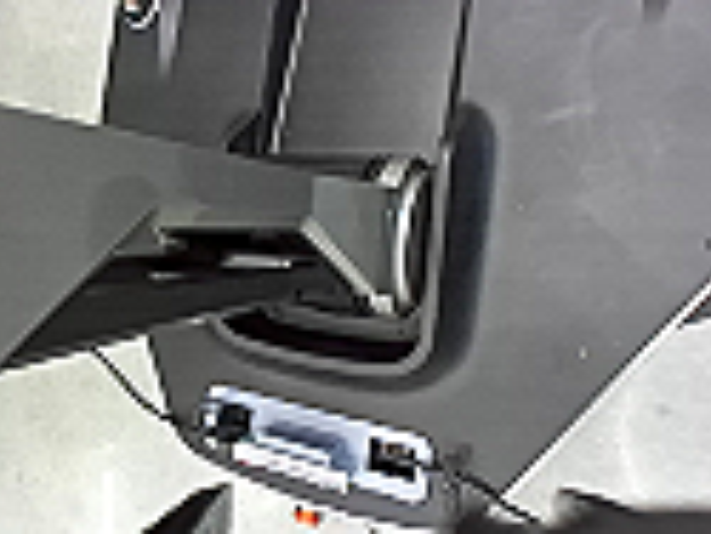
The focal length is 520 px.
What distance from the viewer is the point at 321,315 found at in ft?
1.606

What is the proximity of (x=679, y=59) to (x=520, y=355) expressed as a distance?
231 mm

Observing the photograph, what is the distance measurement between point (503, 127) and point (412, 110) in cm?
9.6

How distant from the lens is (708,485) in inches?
23.73

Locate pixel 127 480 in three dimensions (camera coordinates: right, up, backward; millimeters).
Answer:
(-435, -409, -961)

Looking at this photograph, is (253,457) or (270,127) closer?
(253,457)

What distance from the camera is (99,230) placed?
0.478ft

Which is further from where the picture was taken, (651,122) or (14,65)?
(14,65)

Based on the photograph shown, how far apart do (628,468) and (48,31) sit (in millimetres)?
1256

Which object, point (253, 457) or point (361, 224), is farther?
point (253, 457)

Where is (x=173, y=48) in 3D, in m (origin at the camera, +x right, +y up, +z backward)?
(-0.199, 0.240, -0.552)

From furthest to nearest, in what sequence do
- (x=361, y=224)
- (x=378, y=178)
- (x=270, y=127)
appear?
1. (x=270, y=127)
2. (x=378, y=178)
3. (x=361, y=224)

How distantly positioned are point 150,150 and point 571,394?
326mm

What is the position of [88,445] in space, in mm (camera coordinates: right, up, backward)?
(-535, -359, -1001)

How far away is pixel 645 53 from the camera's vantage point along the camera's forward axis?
37.1 centimetres

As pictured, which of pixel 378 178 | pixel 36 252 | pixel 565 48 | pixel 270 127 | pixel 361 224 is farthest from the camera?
pixel 270 127

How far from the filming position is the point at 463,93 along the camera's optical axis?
412 millimetres

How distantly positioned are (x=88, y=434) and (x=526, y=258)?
96.5 centimetres

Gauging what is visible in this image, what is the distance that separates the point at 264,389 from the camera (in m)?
0.480

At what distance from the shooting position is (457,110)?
1.351ft

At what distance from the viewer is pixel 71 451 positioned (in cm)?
102.0

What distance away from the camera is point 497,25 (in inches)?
16.12

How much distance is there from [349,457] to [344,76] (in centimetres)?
35.6
